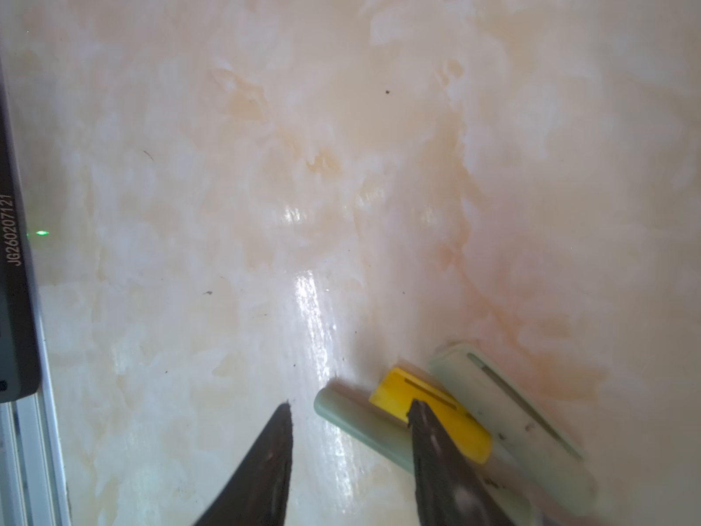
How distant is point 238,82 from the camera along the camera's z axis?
0.134m

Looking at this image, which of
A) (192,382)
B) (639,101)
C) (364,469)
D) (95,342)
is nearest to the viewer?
(639,101)

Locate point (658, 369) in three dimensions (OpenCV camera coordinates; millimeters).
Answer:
(96, 31, 93)

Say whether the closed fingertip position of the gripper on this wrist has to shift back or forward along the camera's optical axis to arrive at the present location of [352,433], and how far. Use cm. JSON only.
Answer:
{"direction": "forward", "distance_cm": 2.2}

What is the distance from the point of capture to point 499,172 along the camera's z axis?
103 mm

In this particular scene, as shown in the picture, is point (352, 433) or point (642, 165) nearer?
point (642, 165)

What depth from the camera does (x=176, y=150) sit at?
0.147m

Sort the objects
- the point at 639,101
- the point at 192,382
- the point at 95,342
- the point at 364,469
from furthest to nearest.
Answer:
1. the point at 95,342
2. the point at 192,382
3. the point at 364,469
4. the point at 639,101

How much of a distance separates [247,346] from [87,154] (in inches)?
5.65

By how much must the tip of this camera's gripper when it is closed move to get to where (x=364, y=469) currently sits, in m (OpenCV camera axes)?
(0.007, 0.033, 0.028)

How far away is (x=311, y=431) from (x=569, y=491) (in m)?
0.093

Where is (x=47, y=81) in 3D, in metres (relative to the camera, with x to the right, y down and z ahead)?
(-0.185, -0.104, 0.175)

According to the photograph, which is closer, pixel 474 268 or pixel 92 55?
pixel 474 268

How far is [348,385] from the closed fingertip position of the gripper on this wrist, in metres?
0.028

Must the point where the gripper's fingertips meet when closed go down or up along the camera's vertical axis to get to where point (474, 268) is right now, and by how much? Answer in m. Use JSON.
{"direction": "up", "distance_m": 0.045}

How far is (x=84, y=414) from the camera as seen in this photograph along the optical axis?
17.7cm

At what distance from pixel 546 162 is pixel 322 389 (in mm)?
118

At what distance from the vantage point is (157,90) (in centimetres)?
14.9

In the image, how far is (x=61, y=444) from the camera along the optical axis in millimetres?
184

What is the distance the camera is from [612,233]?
0.094 meters

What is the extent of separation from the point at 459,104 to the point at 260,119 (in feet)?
0.281

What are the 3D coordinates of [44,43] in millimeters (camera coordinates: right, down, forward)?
(-187, -125, 174)

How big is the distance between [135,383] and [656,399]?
0.225m

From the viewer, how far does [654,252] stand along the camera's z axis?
0.299ft

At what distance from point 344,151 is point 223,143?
0.062 m

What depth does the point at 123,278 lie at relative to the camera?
163 millimetres
